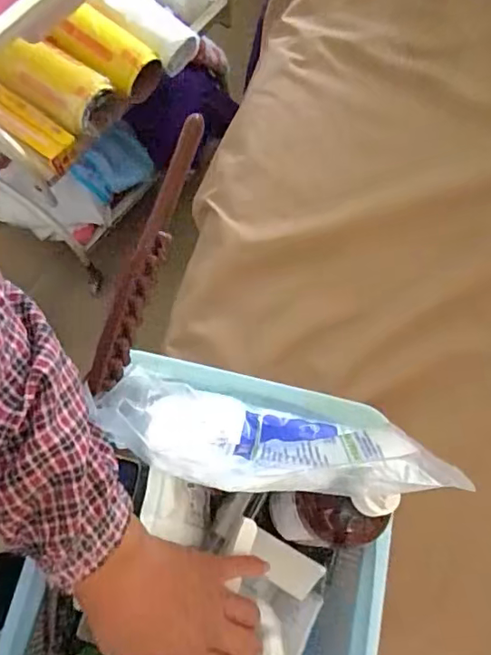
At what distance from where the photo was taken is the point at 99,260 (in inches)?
44.81

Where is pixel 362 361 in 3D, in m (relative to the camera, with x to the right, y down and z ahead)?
(0.124, 0.035, 0.570)

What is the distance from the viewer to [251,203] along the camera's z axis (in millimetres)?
619

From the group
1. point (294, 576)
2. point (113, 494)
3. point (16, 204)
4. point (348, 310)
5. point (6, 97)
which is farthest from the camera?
point (16, 204)

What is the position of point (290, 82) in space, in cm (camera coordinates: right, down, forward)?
(5.8, -31.8, 68.4)

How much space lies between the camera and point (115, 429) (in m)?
0.381

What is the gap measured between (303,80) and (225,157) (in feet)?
0.482

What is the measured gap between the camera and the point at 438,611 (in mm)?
509

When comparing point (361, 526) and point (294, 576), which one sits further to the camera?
point (294, 576)

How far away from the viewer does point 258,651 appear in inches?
15.84

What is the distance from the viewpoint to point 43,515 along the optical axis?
0.967 feet

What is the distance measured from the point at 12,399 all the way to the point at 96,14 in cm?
77.5

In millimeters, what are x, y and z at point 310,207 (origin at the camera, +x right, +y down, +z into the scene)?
(75, -139, 614)

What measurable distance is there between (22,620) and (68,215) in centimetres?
81.4

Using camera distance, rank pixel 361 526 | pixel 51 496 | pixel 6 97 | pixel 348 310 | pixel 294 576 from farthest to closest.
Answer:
pixel 6 97
pixel 348 310
pixel 294 576
pixel 361 526
pixel 51 496

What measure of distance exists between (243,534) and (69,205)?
845mm

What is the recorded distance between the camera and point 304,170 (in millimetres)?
617

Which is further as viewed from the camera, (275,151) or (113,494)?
(275,151)

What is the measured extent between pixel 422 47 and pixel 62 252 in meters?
0.782

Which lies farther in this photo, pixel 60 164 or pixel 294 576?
pixel 60 164

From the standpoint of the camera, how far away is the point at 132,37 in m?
0.839

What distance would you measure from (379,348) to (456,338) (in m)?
0.086

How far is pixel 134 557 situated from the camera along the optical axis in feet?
1.083
